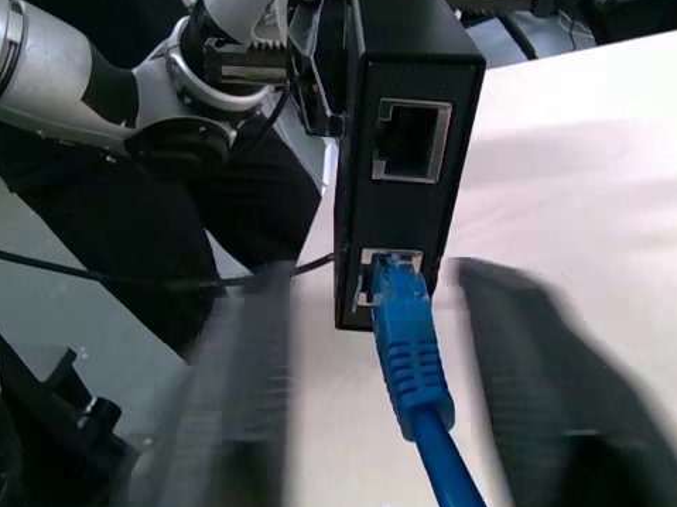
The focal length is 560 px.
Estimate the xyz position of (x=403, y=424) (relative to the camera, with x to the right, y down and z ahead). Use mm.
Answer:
(10, 26, 84)

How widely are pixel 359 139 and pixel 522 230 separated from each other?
0.942ft

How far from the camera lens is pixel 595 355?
73mm

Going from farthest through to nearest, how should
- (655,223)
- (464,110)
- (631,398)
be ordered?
(655,223) → (464,110) → (631,398)

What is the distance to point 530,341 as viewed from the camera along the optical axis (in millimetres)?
76

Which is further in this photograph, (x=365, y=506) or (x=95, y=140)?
(x=95, y=140)

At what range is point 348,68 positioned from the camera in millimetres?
112

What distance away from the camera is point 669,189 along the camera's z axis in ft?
1.141

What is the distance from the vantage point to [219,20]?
0.939 ft

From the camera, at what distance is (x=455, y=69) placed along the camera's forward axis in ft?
0.302

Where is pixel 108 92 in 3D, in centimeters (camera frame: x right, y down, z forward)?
(-13.3, -9.3, 31.8)

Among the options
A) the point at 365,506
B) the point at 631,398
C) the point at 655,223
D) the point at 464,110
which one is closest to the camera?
the point at 631,398

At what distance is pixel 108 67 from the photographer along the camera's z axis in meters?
0.322

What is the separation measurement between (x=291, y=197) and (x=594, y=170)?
0.507 metres

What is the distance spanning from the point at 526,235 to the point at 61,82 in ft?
0.944

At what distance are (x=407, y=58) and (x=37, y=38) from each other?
268mm

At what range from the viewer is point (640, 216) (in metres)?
0.338

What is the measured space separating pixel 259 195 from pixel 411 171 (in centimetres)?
72.0

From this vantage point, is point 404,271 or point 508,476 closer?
point 508,476

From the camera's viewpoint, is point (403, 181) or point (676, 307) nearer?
point (403, 181)

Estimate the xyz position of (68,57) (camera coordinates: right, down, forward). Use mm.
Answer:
(-147, -107, 299)

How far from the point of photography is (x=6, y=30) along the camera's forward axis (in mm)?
272

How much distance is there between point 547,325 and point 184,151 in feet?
0.984
